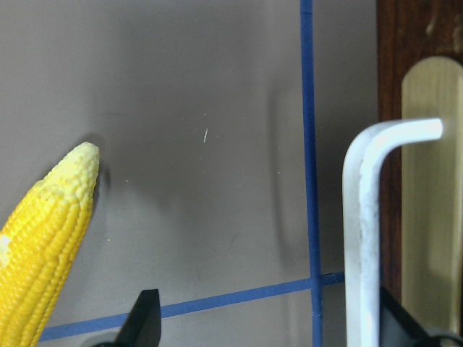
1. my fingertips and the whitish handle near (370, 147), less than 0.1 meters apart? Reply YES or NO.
YES
